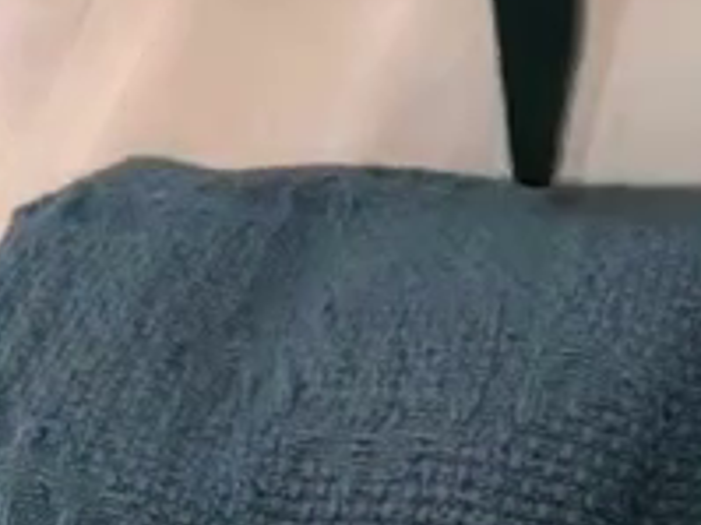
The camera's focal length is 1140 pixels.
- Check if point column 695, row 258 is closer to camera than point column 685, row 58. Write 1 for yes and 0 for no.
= 1
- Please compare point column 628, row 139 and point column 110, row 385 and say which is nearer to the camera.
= point column 110, row 385
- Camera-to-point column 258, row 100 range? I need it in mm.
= 176
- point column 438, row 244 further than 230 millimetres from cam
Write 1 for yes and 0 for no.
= 0
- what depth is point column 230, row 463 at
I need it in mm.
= 118
